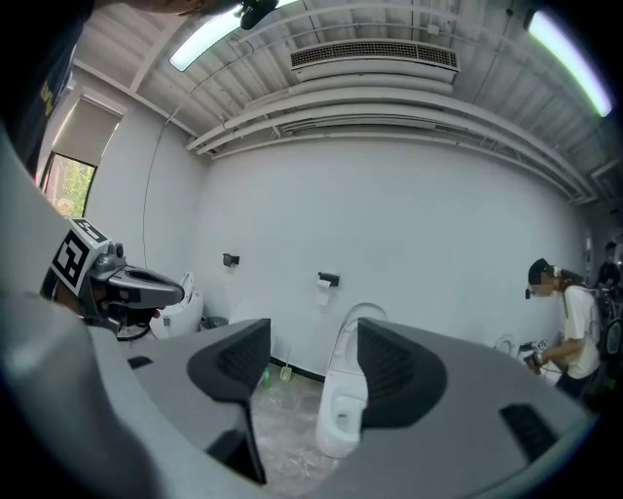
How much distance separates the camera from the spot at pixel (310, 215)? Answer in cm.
~132.1 centimeters
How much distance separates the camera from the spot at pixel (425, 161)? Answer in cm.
~101.9 centimeters
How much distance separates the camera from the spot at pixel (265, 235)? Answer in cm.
~146.1 centimeters
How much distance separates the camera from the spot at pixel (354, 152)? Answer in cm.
~124.1 centimeters
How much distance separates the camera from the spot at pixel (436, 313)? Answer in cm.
~89.8 centimeters
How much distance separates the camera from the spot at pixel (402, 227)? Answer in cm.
~106.0 centimeters
